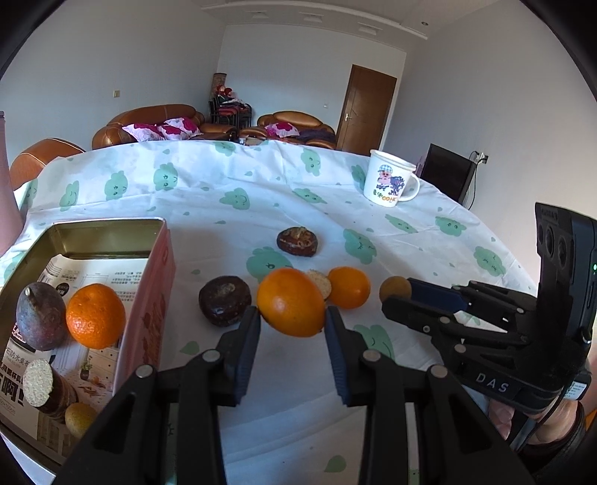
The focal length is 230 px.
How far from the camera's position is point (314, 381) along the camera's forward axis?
13.2 centimetres

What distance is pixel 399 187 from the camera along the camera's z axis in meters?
0.399

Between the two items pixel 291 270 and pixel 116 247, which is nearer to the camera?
pixel 291 270

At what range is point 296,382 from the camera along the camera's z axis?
129mm

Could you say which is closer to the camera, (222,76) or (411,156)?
(411,156)

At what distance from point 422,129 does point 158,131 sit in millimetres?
3256

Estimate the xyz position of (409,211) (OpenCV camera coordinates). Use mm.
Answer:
(243, -91, 424)

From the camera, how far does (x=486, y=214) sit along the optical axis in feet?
3.661

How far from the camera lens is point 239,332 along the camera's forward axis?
0.094m

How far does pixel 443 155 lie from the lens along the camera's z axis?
58.34 inches

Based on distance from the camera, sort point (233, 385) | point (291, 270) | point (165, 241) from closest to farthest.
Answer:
point (233, 385)
point (291, 270)
point (165, 241)

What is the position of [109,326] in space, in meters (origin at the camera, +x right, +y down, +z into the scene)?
(-0.113, 0.044, 0.102)

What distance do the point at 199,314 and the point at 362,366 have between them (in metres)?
0.127

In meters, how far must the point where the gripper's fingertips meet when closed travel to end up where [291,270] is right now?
0.028

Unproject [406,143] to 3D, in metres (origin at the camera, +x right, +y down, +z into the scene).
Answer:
(1.754, -1.723, 2.877)

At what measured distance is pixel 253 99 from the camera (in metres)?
3.583

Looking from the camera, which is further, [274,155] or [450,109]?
[450,109]

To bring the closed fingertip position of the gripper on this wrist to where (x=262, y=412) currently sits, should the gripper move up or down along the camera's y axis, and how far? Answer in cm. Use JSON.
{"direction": "down", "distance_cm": 5.7}

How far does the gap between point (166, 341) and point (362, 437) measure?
0.144m

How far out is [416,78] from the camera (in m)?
2.372

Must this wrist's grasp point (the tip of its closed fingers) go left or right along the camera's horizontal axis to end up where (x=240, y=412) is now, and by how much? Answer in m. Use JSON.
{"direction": "left", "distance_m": 0.030}

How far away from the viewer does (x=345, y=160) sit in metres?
0.479

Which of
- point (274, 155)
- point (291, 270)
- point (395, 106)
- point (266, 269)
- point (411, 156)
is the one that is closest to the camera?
point (291, 270)

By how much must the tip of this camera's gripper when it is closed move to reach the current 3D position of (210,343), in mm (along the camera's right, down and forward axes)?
(-55, 26, 10)

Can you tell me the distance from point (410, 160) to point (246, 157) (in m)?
3.196

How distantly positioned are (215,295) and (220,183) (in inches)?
10.37

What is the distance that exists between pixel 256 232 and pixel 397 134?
13.261 feet
